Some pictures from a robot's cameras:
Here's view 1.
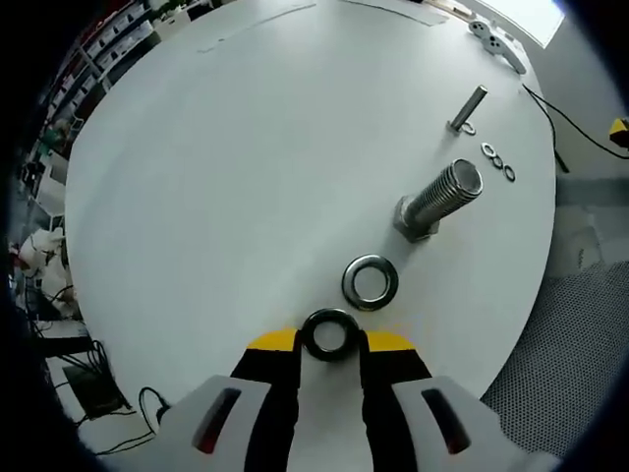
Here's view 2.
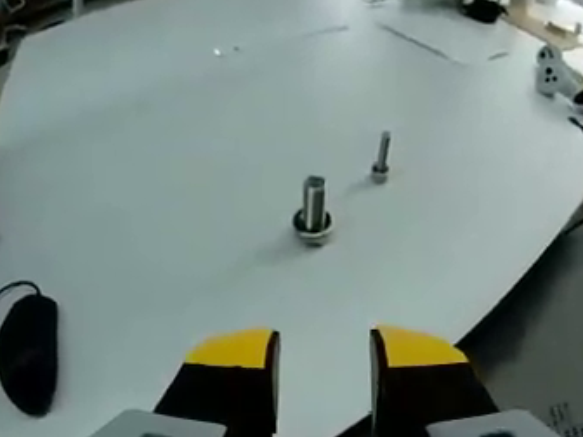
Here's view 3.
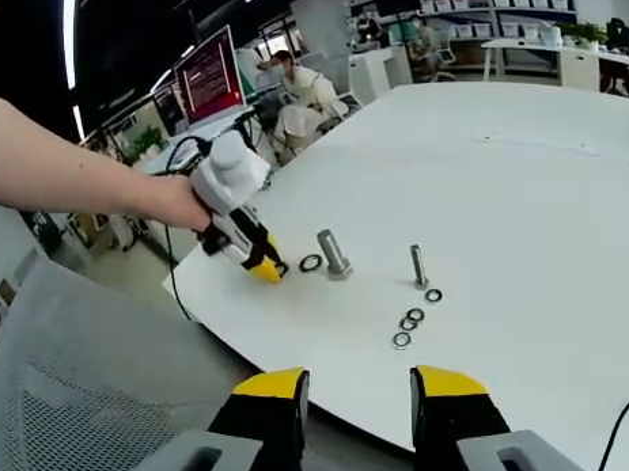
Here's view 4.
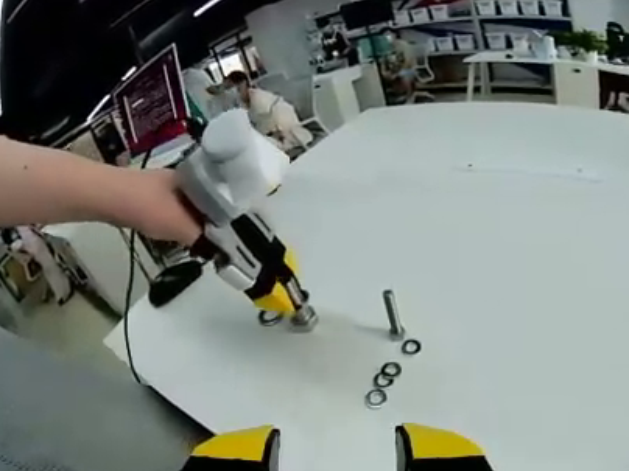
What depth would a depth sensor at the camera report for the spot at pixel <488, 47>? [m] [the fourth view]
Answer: 4.216 m
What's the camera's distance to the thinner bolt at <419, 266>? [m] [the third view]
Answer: 0.288 m
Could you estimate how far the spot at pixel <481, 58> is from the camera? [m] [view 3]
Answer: 3.871 m
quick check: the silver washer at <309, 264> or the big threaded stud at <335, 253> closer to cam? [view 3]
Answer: the big threaded stud
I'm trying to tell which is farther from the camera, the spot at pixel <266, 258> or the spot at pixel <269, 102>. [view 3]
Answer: the spot at pixel <269, 102>
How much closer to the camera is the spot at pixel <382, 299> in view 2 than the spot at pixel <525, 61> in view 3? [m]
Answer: 3.023 m
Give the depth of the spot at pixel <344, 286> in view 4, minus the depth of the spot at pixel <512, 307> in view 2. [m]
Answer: 0.108 m
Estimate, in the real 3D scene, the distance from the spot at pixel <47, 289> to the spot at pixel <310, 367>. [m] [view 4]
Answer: 4.392 m
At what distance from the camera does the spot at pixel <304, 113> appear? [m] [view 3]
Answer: 2.732 m
